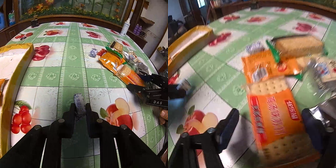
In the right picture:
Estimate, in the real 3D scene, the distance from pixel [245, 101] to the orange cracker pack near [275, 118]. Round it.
approx 6 cm
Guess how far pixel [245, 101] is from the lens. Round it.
I'd say 15 cm.
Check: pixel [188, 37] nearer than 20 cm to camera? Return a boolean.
False
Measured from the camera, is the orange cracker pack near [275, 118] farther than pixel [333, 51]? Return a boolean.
False
